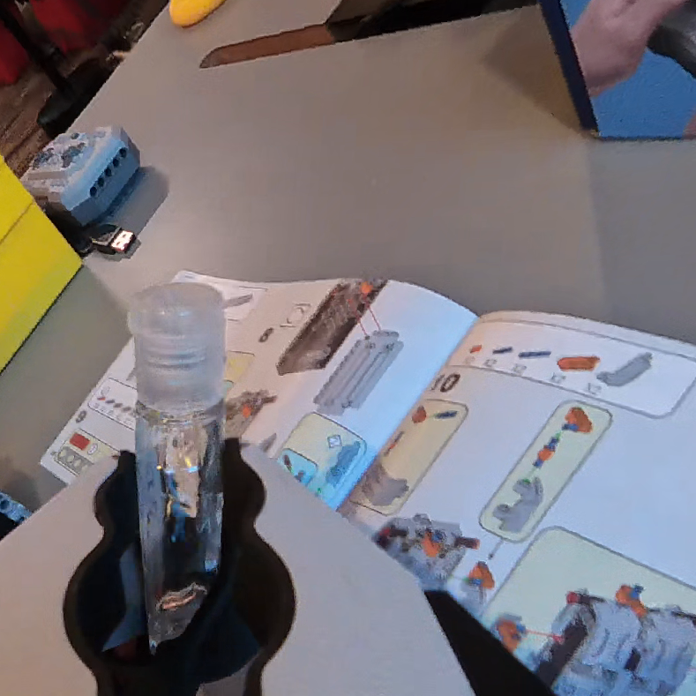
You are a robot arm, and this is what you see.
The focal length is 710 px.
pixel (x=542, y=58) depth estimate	342 mm.
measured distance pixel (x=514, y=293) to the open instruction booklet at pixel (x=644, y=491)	90 mm.
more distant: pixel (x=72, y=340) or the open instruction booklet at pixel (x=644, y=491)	Pixel (x=72, y=340).
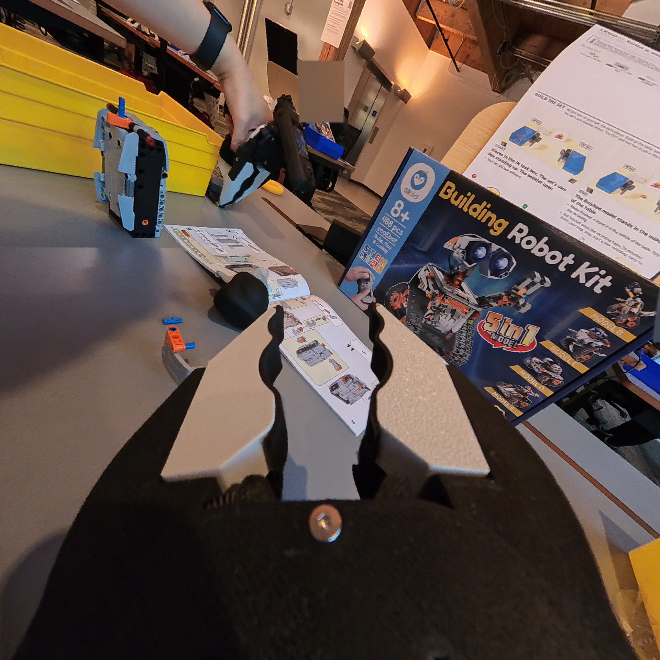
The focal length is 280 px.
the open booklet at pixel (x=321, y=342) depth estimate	334 mm.
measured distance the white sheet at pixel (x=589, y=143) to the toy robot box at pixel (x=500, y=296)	266 mm.
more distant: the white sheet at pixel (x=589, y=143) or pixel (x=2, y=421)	The white sheet at pixel (x=589, y=143).
